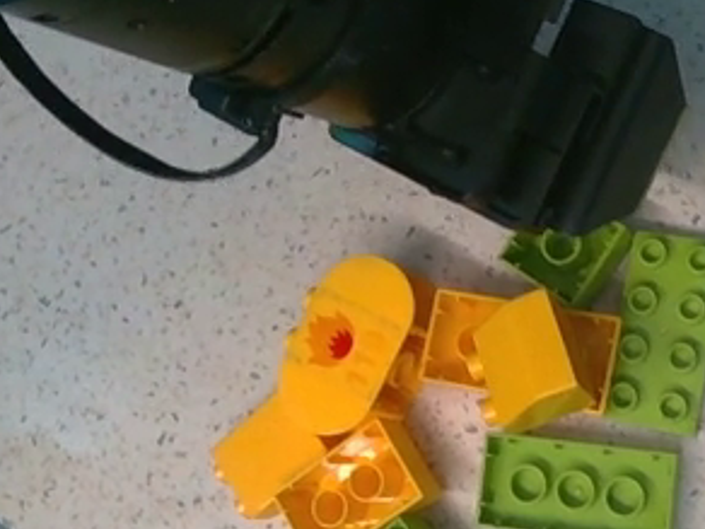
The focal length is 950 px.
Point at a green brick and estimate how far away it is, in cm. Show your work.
Pixel: (595, 493)
Edges: (484, 480), (673, 502)
Size in pixels = sqrt((673 - 484)^2 + (502 - 480)^2) = 190 px
Real size ≈ 6.3 cm
Distance from the camera = focal length * real size / size in pixels = 950 * 6.3 / 190 = 31.5 cm
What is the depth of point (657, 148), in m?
0.280
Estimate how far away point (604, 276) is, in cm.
31.5
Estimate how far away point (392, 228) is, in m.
0.355
